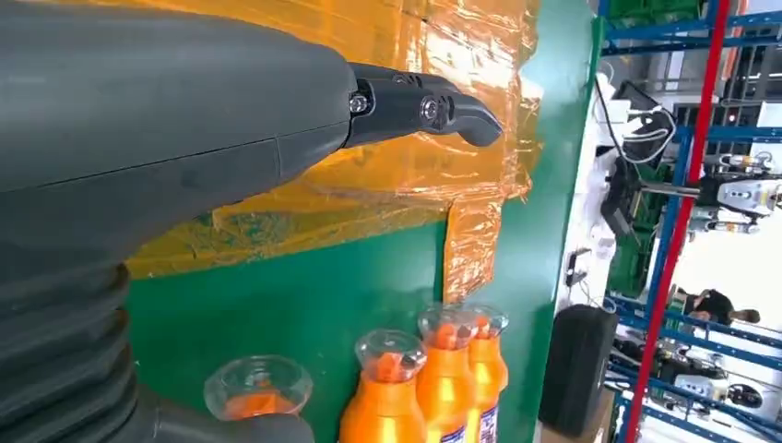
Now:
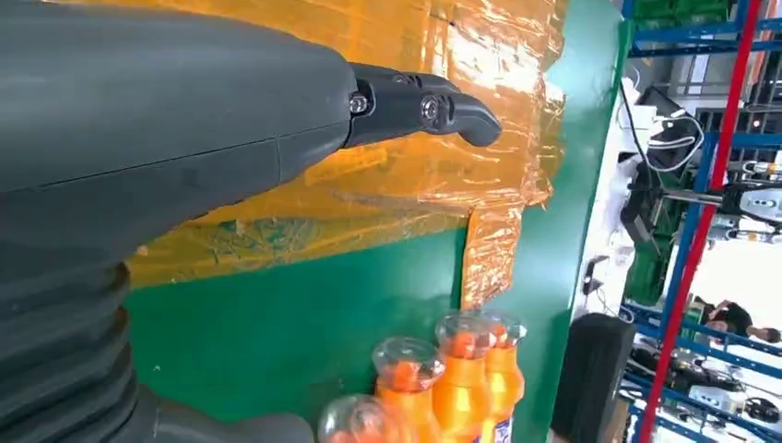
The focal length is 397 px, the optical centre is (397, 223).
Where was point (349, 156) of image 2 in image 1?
hidden
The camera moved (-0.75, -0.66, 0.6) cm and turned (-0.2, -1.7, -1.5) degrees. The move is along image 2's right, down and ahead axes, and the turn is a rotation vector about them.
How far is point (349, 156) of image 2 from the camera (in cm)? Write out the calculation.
In image 1: hidden, so can't triangulate
Estimated depth ≈ 27.1 cm
